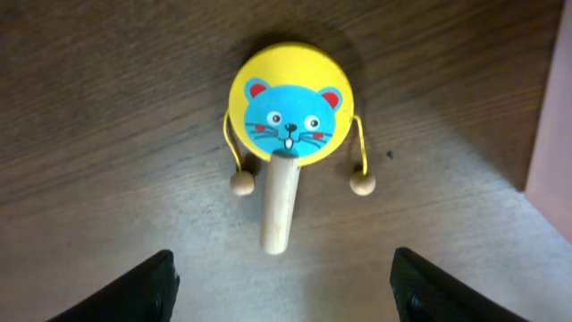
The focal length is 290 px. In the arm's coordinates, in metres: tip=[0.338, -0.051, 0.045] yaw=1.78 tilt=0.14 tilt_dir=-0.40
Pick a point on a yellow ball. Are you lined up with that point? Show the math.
Yellow ball: at (362, 182)
Spot straight below the gripper: (292, 185)
Offset right in the picture: about 0.033 m
Offset up in the picture: about -0.003 m
Picture right, in the arm's axes = (cos(yaw), sin(yaw)) = (cos(1.78), sin(1.78)) = (-0.208, 0.978)
Picture up, in the arm's axes = (-sin(yaw), cos(yaw)) = (-0.978, -0.208)
Move = offset right * picture right + offset up * picture up = 0.033 * (-0.208, 0.978) + (-0.003) * (-0.978, -0.208) = (-0.004, 0.033) m
Target = tip + move = (0.338, -0.051) + (-0.004, 0.033) = (0.334, -0.018) m
Length of the move = sqrt((-0.004)^2 + 0.033^2) = 0.033 m
Lined up (within 0.02 m)? 0.033 >= 0.02, so no
